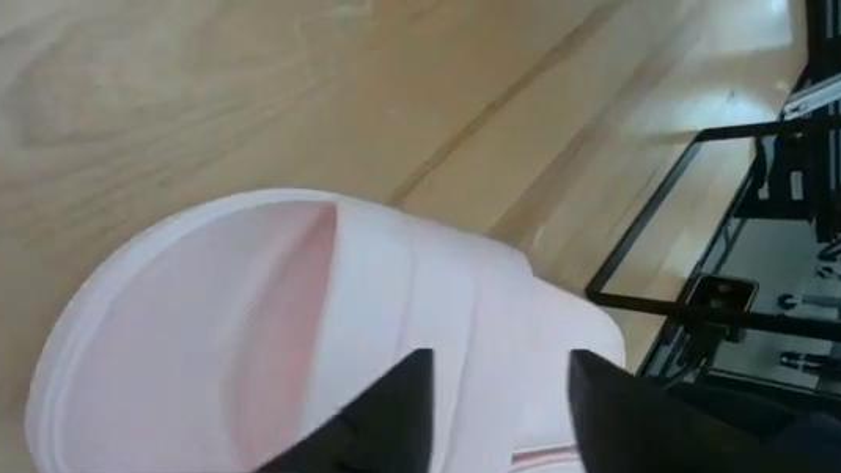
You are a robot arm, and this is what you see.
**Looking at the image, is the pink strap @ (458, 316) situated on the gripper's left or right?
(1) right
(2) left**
(2)

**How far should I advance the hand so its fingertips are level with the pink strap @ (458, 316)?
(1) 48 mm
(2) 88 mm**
(1)

